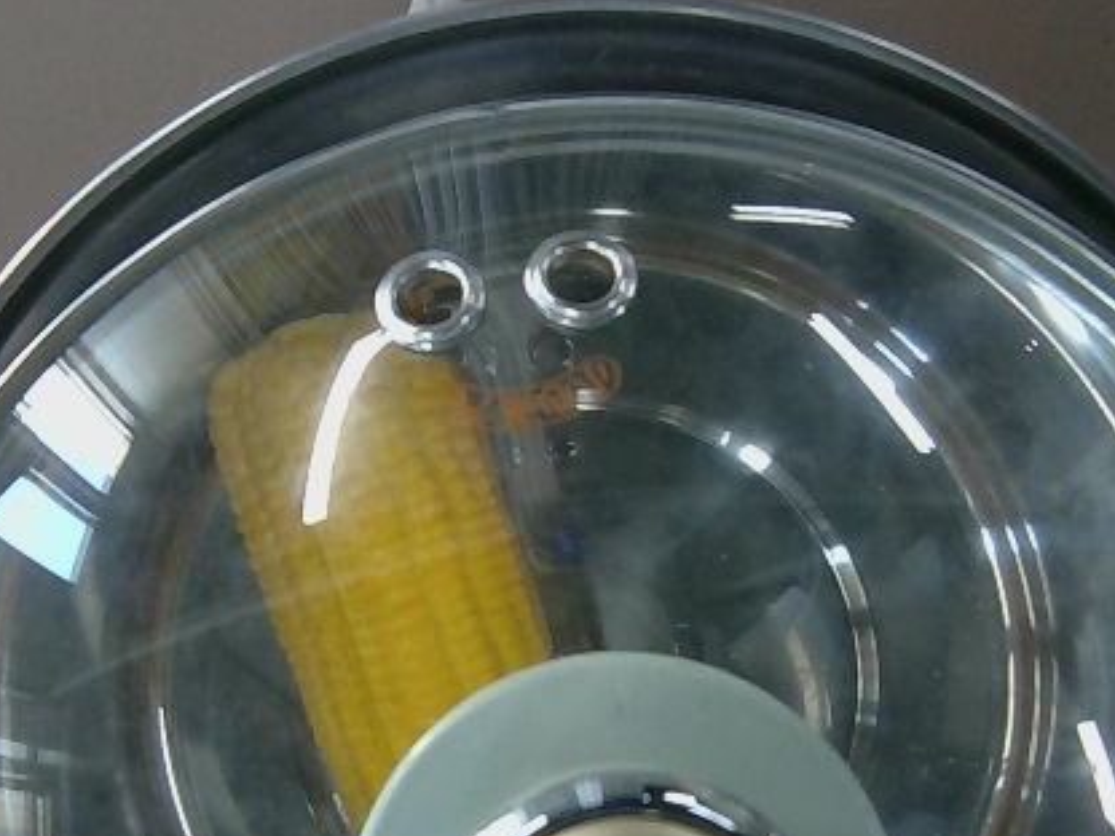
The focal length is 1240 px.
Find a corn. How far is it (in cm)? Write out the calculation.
Location: (384, 558)
Edges: (263, 597), (506, 511)
Size in pixels = sqrt((506 - 263)^2 + (597 - 511)^2) = 258 px
Real size ≈ 4.2 cm
Depth = focal length * real size / size in pixels = 1240 * 4.2 / 258 = 20.2 cm
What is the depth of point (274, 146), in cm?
18.5
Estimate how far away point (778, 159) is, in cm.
18.1
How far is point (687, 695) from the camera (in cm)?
15.2
